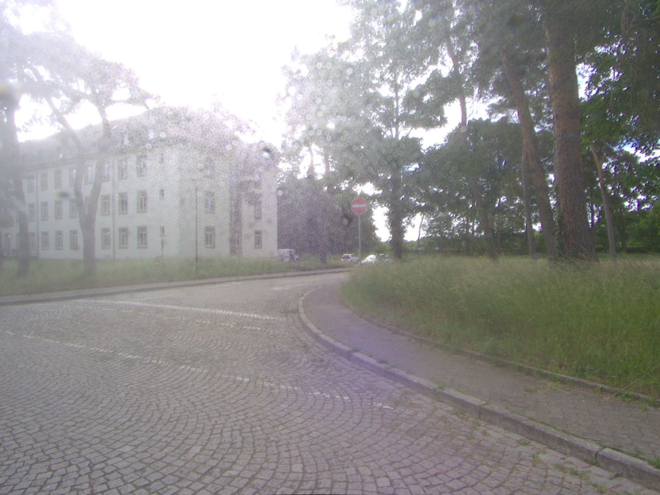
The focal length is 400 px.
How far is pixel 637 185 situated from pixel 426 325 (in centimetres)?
1135

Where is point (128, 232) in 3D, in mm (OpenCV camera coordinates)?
(-21054, -1464, 41599)

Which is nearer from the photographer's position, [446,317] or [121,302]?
[446,317]

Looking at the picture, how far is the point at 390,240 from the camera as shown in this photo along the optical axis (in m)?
19.6

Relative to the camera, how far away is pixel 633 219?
268 feet

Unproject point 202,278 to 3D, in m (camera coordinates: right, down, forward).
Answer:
(-7.25, 1.69, 22.64)

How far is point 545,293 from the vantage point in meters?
6.17

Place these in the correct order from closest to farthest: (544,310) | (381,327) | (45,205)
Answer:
1. (544,310)
2. (381,327)
3. (45,205)

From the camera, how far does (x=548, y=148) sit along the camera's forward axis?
7.35 m

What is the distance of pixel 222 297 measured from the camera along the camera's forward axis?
14126 millimetres

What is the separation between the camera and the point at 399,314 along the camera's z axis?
327 inches

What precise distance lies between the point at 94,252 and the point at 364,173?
13.2 meters

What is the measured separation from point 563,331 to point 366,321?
4150 millimetres

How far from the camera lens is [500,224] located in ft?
148

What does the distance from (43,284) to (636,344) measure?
61.8 ft

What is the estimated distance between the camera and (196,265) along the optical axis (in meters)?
23.4

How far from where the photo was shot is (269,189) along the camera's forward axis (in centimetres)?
5167

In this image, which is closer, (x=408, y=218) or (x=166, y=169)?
(x=408, y=218)

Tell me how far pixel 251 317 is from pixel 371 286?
3104 millimetres

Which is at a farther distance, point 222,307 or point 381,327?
point 222,307

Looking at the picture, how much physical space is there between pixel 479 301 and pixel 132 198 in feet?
138

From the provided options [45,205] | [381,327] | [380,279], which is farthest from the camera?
[45,205]

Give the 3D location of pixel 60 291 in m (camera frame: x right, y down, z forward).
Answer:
(-10.73, 1.66, 15.68)
